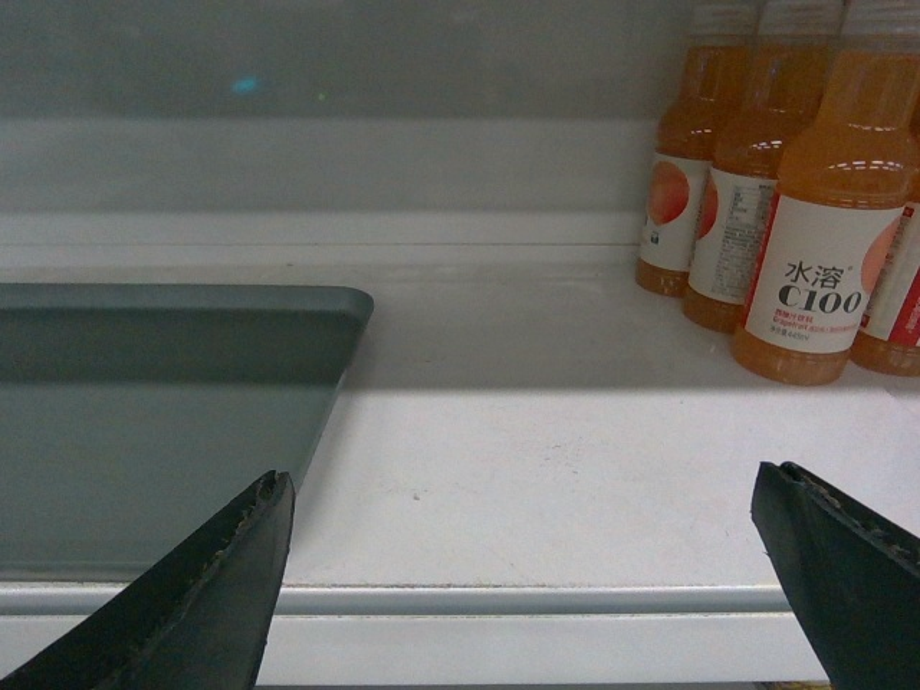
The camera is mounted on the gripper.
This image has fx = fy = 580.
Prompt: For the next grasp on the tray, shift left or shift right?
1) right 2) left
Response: 2

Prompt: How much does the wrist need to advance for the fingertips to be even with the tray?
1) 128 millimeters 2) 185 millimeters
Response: 1

